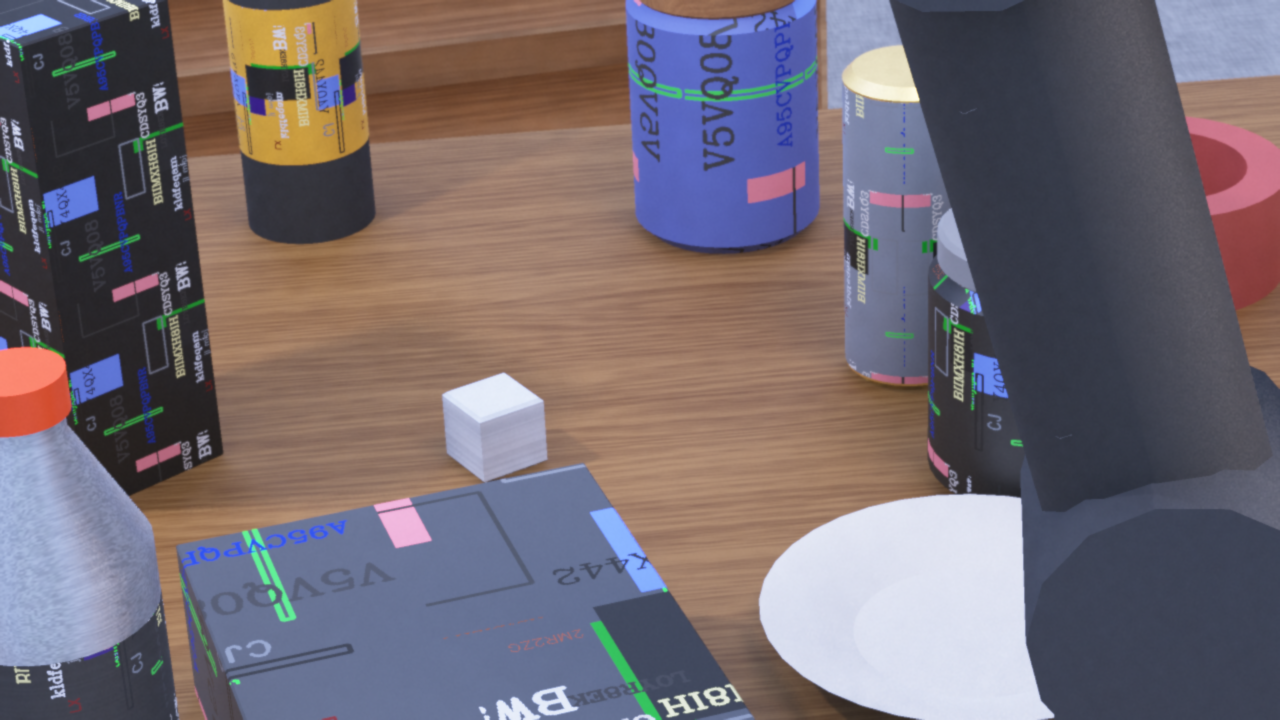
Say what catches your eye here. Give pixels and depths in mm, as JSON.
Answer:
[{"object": "block", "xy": [495, 427], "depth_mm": 1156}, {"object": "can", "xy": [888, 220], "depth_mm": 1180}]

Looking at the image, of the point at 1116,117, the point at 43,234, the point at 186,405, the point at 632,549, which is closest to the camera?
the point at 1116,117

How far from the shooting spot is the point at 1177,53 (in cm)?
318.6

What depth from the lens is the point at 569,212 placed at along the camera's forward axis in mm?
1388

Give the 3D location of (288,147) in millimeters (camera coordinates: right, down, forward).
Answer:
(-160, -97, 1347)

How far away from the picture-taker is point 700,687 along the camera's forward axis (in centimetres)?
92.1

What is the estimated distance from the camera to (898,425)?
1.192m

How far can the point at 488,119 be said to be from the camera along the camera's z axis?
275.1cm

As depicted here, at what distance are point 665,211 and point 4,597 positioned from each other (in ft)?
1.802

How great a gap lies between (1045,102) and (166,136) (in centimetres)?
46.9

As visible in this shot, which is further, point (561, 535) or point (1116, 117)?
point (561, 535)

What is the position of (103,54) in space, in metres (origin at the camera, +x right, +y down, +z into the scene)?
(-0.198, -0.113, 1.091)

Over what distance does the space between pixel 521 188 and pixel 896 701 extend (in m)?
0.486

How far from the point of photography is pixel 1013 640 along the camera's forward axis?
1041 millimetres

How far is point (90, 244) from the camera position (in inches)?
43.88

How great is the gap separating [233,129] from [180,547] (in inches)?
70.17

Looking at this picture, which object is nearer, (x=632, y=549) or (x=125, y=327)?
(x=632, y=549)

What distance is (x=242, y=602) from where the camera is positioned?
0.977m
